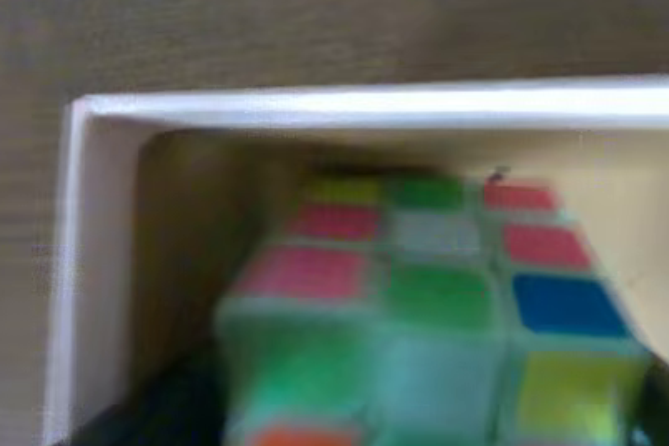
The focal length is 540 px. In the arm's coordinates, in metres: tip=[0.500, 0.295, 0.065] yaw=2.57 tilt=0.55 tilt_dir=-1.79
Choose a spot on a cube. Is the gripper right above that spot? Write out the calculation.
Cube: pixel (443, 345)
Where the gripper would land: (398, 367)
Gap right in the image ≈ 0.012 m
Gap up in the image ≈ 0.010 m
Image right, in the arm's axes = (cos(yaw), sin(yaw)) = (cos(2.57), sin(2.57)) = (-0.841, 0.541)
Image up, in the arm's axes = (-sin(yaw), cos(yaw)) = (-0.541, -0.841)
Move = gap right * image right + gap up * image up = 0.012 * (-0.841, 0.541) + 0.010 * (-0.541, -0.841) = (-0.016, -0.002) m
Target = tip + move = (0.500, 0.295) + (-0.016, -0.002) = (0.484, 0.293) m
Length of the move = sqrt((-0.016)^2 + (-0.002)^2) = 0.016 m
Lined up (within 0.02 m)? 0.016 < 0.02, so yes
